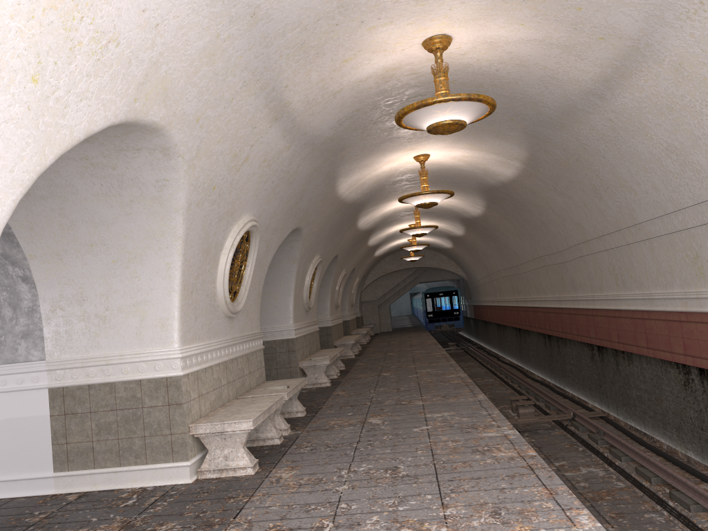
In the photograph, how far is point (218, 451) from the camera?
5.74 metres

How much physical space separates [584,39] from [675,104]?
42.7 inches

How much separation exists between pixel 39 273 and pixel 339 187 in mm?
5787

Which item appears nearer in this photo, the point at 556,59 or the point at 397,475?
the point at 397,475

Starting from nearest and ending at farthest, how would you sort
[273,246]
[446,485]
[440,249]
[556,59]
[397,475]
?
1. [446,485]
2. [397,475]
3. [556,59]
4. [273,246]
5. [440,249]

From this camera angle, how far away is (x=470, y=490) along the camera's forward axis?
455 cm

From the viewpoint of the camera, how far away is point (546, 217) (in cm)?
1202

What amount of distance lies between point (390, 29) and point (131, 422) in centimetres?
436

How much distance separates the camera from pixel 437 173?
12564 mm

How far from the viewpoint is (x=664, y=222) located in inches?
300

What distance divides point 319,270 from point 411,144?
15.0 ft

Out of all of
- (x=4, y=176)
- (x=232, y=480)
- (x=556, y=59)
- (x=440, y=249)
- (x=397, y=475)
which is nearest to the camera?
(x=4, y=176)

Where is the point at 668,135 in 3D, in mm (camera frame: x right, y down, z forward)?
(3273, -1347, 6372)

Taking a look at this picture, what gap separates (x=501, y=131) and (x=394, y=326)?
29.5 m

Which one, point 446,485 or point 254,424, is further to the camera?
point 254,424

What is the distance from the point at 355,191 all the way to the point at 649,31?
7107 mm

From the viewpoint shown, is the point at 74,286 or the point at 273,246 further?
the point at 273,246

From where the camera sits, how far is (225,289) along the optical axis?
6.88 m

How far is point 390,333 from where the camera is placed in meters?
29.8

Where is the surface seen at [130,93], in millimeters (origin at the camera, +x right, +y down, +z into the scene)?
(-1387, -1065, 3801)

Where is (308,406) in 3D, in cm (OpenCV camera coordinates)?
(-71, 216, 942)

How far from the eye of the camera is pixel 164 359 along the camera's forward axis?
568 cm

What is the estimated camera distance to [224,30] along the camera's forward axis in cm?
422
